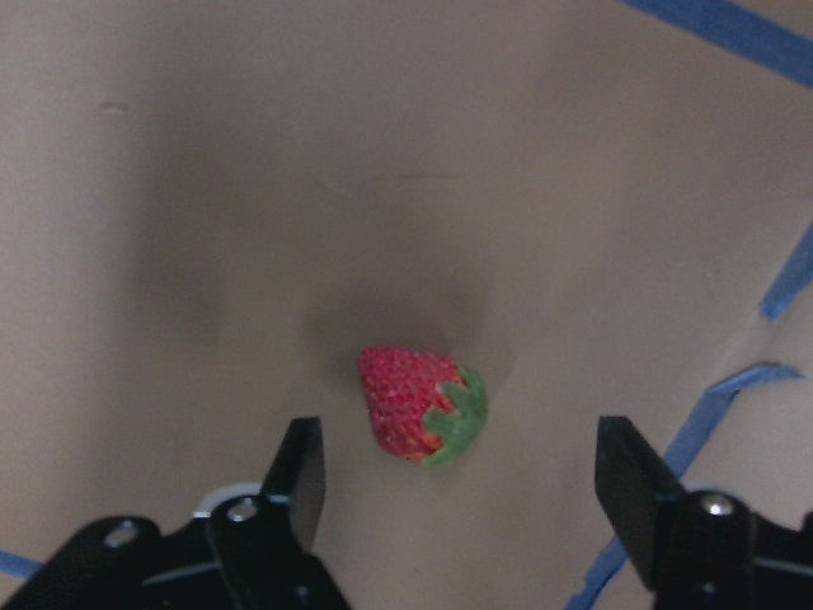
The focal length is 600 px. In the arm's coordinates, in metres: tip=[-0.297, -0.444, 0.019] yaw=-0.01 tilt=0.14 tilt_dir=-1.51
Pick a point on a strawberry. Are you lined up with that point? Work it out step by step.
Strawberry: pixel (424, 399)
Going straight down, the gripper lands at: (458, 439)
Gap right in the image ≈ -0.009 m
Gap up in the image ≈ 0.013 m
Image right, in the arm's axes = (cos(yaw), sin(yaw)) = (cos(-0.01), sin(-0.01)) = (1.000, -0.010)
Image up, in the arm's axes = (-sin(yaw), cos(yaw)) = (0.010, 1.000)
Move = gap right × image right + gap up × image up = -0.009 × (1.000, -0.010) + 0.013 × (0.010, 1.000) = (-0.009, 0.013) m
New position = tip + move = (-0.297, -0.444) + (-0.009, 0.013) = (-0.306, -0.431) m
Distance to move = √((-0.009)² + 0.013²) = 0.016 m
Lined up (within 0.02 m)? 0.016 < 0.02, so yes
